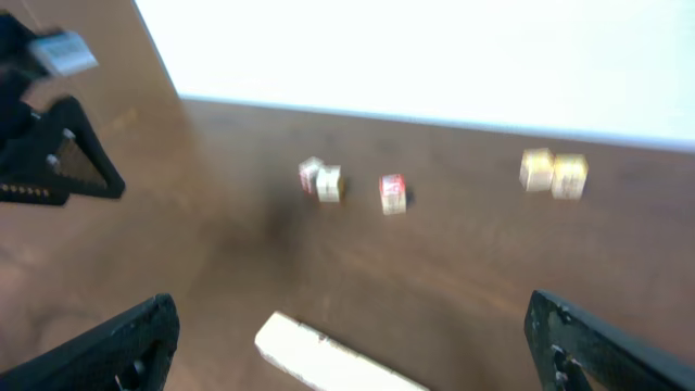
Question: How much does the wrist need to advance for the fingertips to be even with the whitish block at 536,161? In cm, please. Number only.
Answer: 33.2

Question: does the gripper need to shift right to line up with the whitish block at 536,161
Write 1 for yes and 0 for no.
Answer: 1

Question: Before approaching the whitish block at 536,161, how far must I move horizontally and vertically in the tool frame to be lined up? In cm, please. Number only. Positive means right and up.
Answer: (23.0, -6.9)

